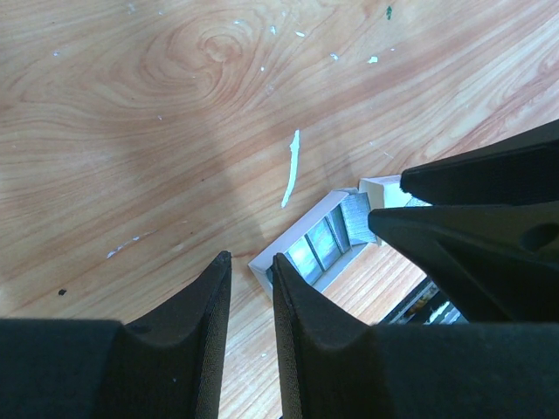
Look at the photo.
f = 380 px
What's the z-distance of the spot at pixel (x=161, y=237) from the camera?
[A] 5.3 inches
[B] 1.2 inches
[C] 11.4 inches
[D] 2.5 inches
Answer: [A]
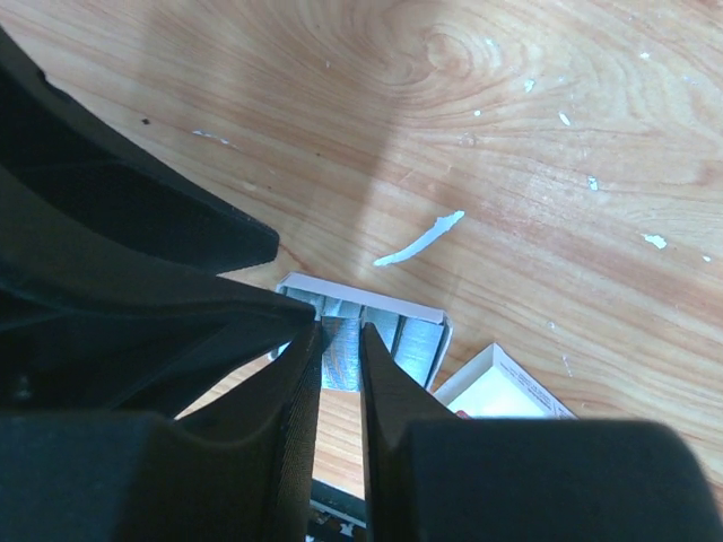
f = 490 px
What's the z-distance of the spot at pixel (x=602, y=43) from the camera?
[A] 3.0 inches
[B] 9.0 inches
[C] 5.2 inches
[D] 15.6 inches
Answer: [C]
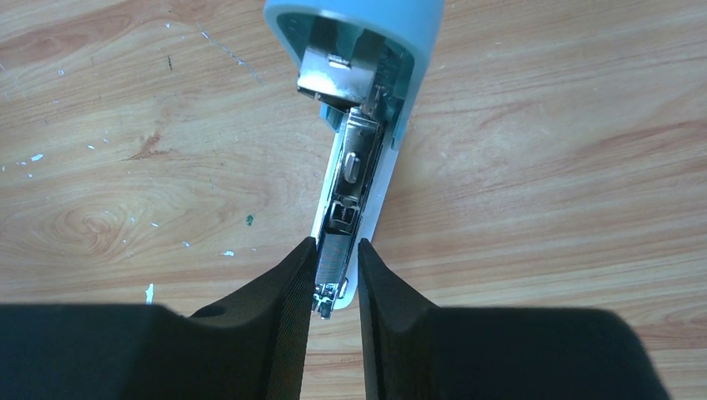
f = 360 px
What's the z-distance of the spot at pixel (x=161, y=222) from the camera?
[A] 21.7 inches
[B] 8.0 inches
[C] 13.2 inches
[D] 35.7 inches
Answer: [B]
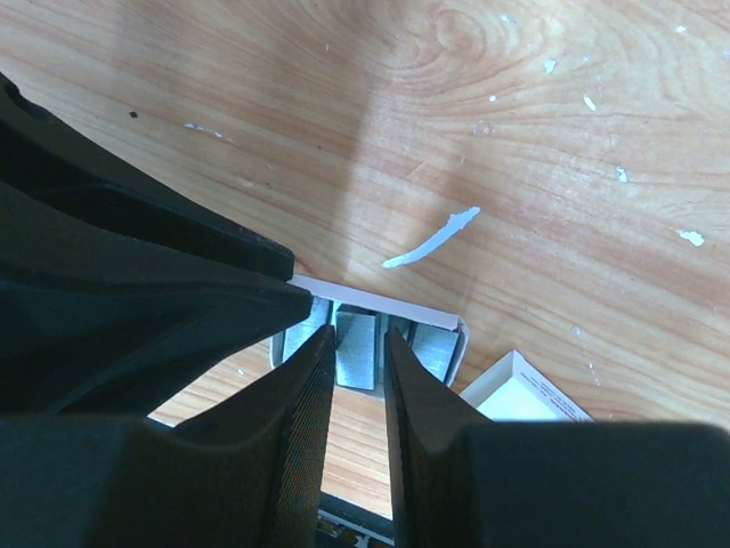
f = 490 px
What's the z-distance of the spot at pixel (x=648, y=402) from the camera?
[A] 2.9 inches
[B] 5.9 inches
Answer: [B]
